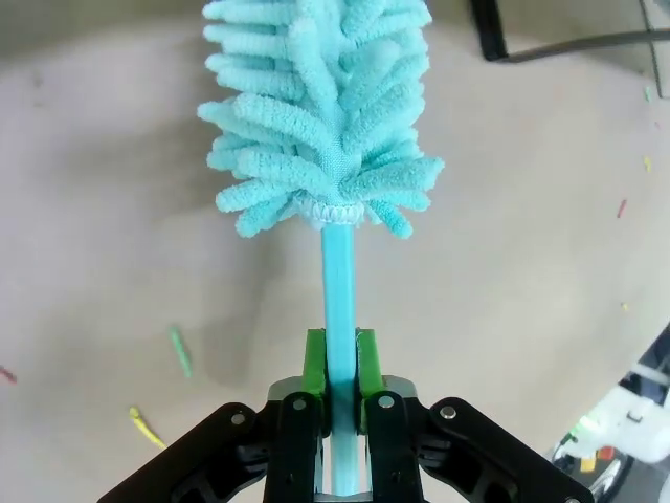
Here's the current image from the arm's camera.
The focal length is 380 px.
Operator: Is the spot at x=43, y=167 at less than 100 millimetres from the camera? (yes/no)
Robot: No.
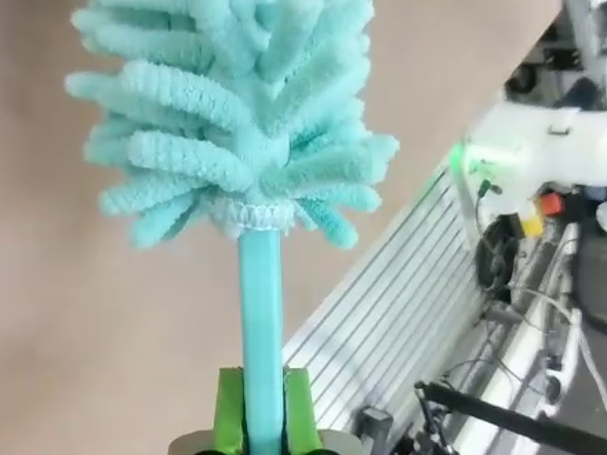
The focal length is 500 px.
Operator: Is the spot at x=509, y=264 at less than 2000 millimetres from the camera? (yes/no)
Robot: Yes.
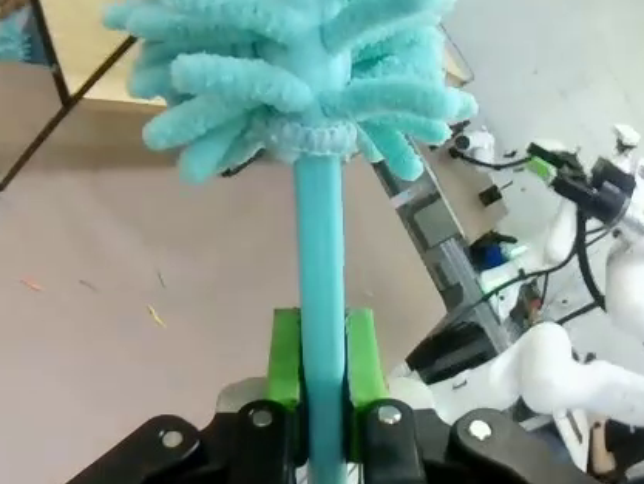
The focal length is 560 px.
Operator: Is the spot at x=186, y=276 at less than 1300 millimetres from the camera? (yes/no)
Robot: Yes.
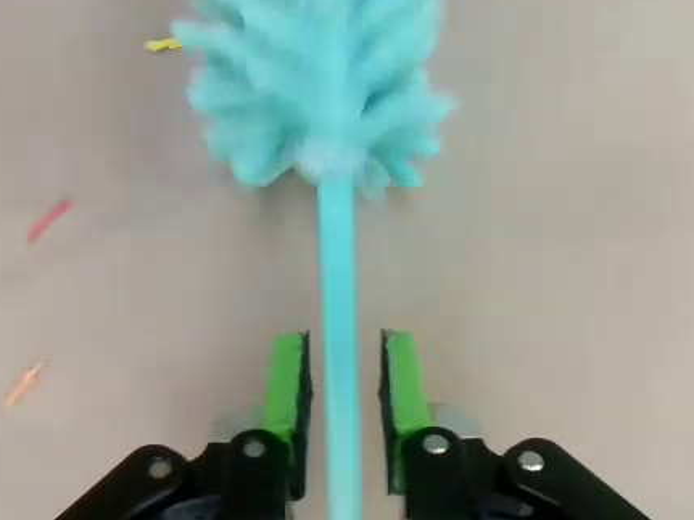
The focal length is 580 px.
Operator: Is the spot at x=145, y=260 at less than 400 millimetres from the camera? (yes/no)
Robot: Yes.
